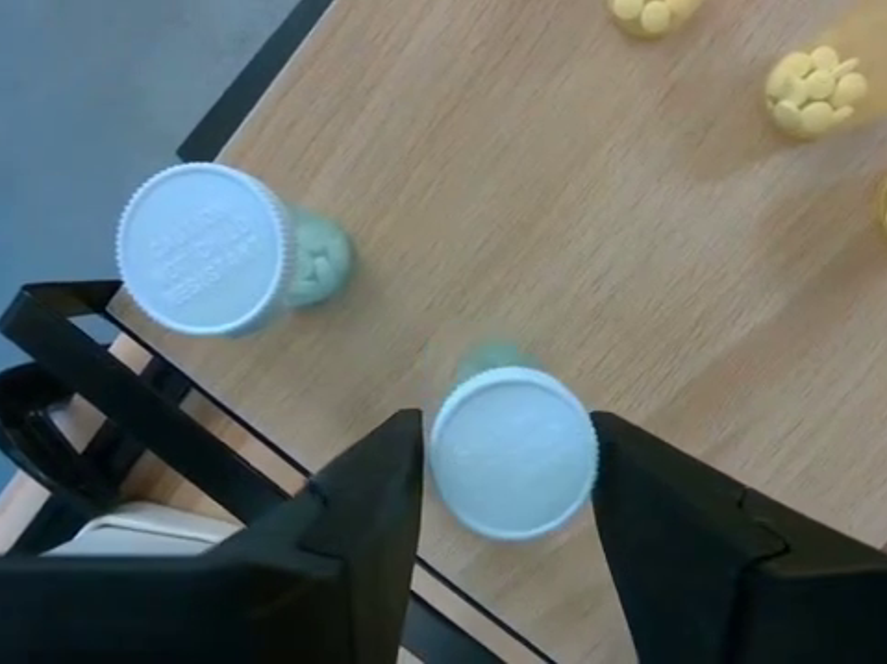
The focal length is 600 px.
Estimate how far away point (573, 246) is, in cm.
14.7
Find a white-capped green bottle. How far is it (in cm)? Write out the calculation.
Position in the image: (513, 448)
Edge pixels: (442, 401), (582, 506)
Apparent size = √((582 − 442)² + (506 − 401)²) = 175 px
Actual size ≈ 2.7 cm
Depth = focal length × actual size ÷ apparent size = 600 × 2.7 ÷ 175 = 9.3 cm
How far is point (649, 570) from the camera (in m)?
0.08
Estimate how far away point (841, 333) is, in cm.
14.8
